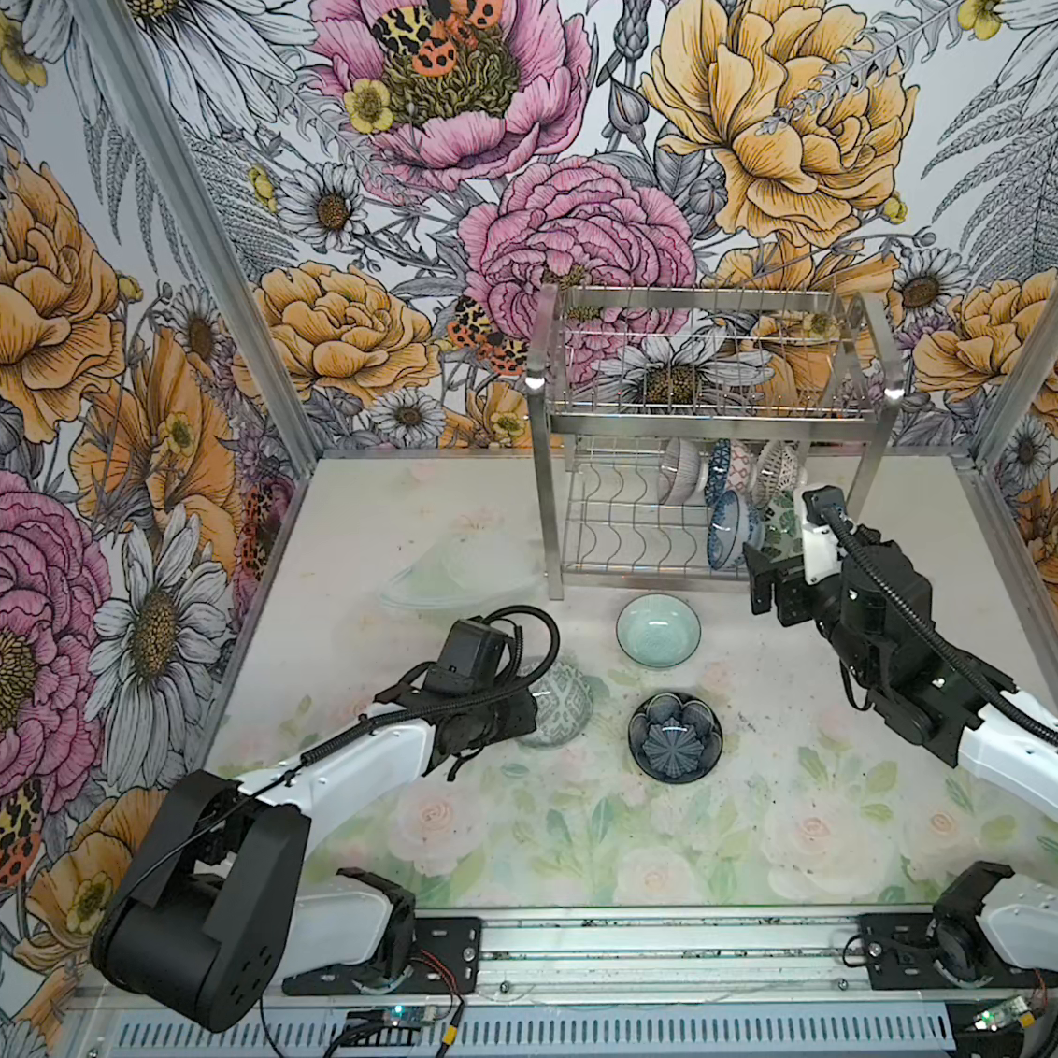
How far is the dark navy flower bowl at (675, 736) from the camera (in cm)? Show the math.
Edges: (642, 703), (708, 770)
Physical span ~ 11.3 cm
Apparent span = sqrt((708 - 642)**2 + (770 - 703)**2) = 94 px
Focal length ~ 710 px
Depth = focal length * physical span / apparent span = 710 * 11.3 / 94 = 85.4 cm
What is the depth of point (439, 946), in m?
0.751
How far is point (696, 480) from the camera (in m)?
1.081
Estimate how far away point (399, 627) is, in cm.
101.0
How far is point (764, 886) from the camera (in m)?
0.803
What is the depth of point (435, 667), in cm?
71.2
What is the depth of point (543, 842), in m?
0.831
